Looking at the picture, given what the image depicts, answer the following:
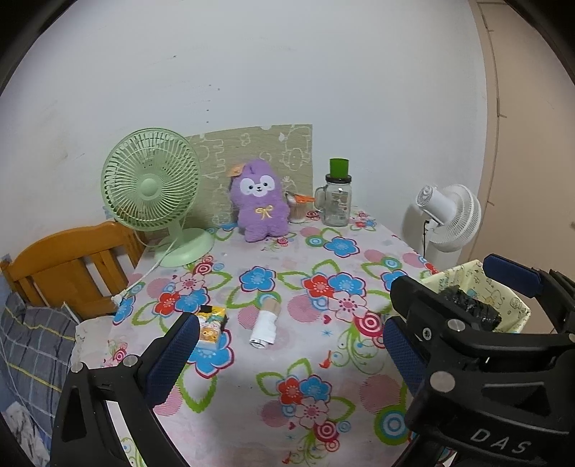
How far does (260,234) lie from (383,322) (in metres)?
0.36

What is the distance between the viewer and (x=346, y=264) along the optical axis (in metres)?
0.47

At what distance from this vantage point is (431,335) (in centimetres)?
6.7

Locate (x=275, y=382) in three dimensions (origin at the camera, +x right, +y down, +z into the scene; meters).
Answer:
(-0.020, 0.174, 0.257)

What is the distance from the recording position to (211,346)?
0.29m

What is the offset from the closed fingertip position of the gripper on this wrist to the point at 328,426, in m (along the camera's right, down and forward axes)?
(0.046, 0.174, 0.068)

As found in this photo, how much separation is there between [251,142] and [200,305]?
0.46m

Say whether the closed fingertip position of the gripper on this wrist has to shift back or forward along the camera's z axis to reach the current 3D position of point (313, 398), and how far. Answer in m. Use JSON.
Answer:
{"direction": "forward", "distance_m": 0.103}

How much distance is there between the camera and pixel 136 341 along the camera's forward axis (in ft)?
0.97

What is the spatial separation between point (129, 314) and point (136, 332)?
6.2 cm

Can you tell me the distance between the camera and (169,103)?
43.4 centimetres

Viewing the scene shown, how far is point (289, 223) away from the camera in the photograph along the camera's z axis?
650mm

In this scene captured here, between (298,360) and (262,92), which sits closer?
(298,360)

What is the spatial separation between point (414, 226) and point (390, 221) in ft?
0.58

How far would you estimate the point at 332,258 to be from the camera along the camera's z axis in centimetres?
48.8

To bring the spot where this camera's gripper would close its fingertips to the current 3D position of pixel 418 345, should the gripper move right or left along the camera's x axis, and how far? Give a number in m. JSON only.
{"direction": "right", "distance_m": 0.053}

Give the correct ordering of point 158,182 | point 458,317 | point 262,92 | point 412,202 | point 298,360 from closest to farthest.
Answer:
point 458,317 → point 298,360 → point 158,182 → point 262,92 → point 412,202

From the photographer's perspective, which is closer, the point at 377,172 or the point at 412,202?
the point at 377,172

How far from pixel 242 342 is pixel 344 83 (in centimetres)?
74.4

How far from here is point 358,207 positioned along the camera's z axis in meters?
0.74

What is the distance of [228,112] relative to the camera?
505mm

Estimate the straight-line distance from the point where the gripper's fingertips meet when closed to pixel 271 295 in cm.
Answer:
27.6

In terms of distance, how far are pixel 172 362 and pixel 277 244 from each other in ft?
1.56

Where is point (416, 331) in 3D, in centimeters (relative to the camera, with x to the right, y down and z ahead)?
(5.2, 3.3, 7.6)

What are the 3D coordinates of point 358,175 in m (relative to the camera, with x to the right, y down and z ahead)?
(0.238, -0.266, 0.717)

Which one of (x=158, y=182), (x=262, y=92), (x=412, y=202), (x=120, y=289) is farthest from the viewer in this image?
(x=412, y=202)
